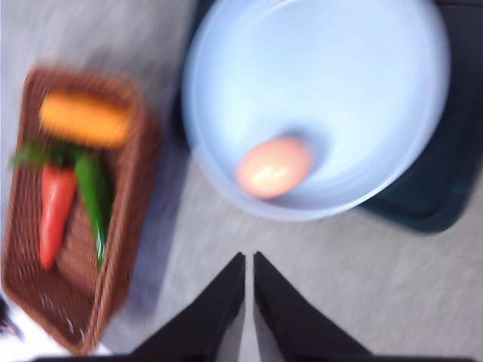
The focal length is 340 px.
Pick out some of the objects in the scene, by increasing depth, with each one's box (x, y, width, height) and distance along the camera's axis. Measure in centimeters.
- black tray: [192, 0, 291, 232]; 23.0 cm
- brown egg: [235, 137, 78, 62]; 24.4 cm
- white bowl: [183, 0, 267, 220]; 24.5 cm
- green chili pepper: [75, 153, 38, 117]; 37.4 cm
- red chili pepper: [39, 164, 37, 106]; 39.5 cm
- brown wicker basket: [2, 67, 158, 287]; 41.5 cm

